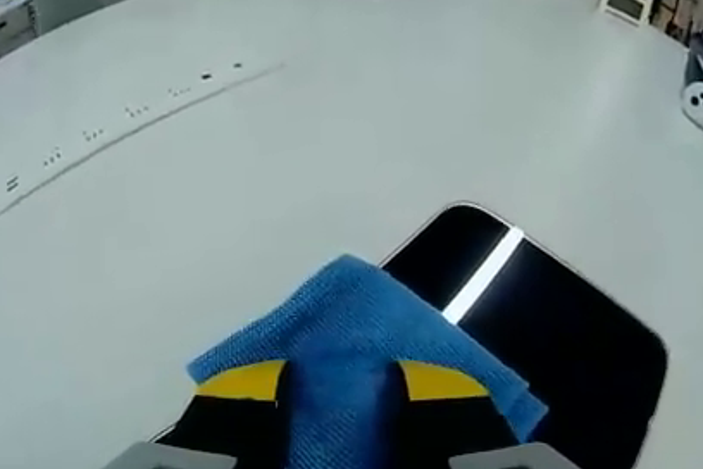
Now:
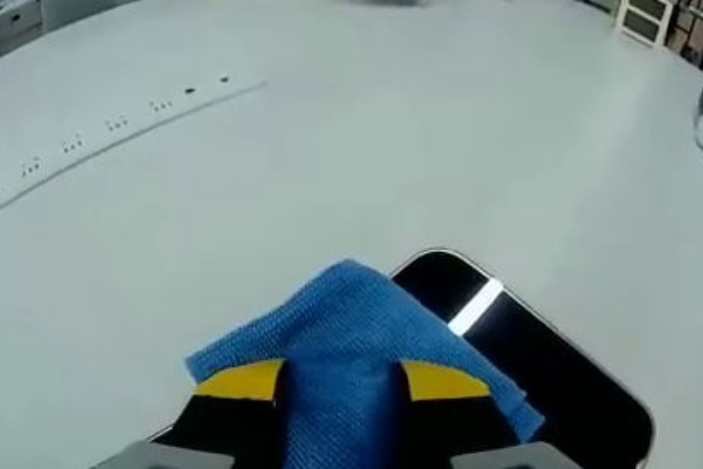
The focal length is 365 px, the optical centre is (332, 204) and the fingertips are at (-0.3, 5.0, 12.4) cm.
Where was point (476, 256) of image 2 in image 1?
[492, 206]
